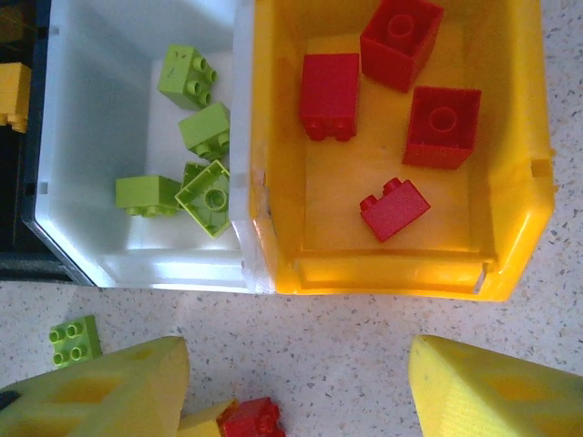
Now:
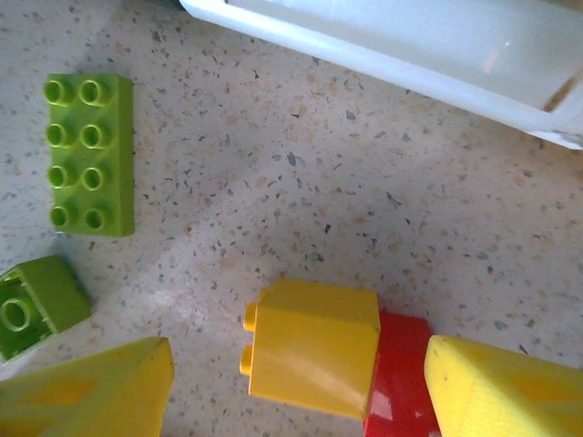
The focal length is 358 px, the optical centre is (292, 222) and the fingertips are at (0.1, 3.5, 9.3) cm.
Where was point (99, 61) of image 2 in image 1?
[75, 310]
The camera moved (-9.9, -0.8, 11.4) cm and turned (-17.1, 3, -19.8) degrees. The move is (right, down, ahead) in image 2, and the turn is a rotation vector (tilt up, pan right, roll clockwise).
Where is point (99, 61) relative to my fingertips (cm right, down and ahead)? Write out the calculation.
In image 1: (75, 310)
Lens distortion: small
Without the rotation = (75, 310) rotated by (17.1, -3, 19.8) degrees = (49, 120)
Shift in y = 120 − 61 = 59 px
Pixels from centre = 120 − 222 = -102 px
Depth = (focal length × move down − pixels from centre × move ahead) ÷ shift = (358 × (-0.8) − (-102) × 11.4) ÷ 59 = (-286.4 − (-1162.8)) ÷ 59 = 876.4 ÷ 59 = 14.9 cm
Right of the camera = (x − centre x) × depth ÷ focal length = (99 − 292) × 14.9 ÷ 358 = -8.0 cm
Down from the camera = (y − centre y) × depth ÷ focal length = (61 − 222) × 14.9 ÷ 358 = -6.7 cm
From the fingertips = (right, down, depth) − fingertips = (-8.0, -6.7, 14.9) − (0.1, 3.5, 9.3) = (-8.1, -10.2, 5.6) cm
Would the fingertips close on that exact spot? no
